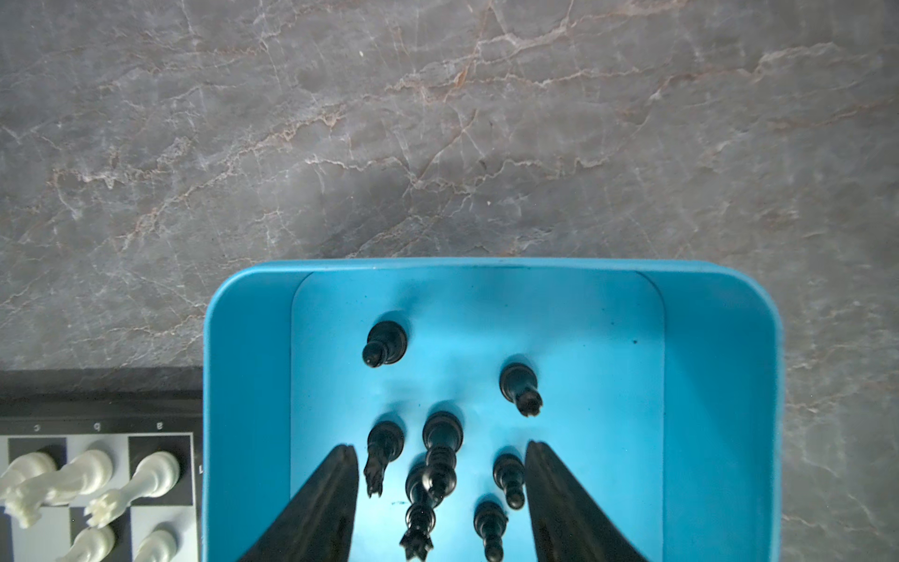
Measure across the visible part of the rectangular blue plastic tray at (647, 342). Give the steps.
Physical size ≈ 17.8 cm
Edge pixels: (205, 410), (780, 410)
Size in the image = 780 − 205 = 575 px
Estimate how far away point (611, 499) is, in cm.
15.0
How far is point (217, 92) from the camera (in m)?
0.165
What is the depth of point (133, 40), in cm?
16.8
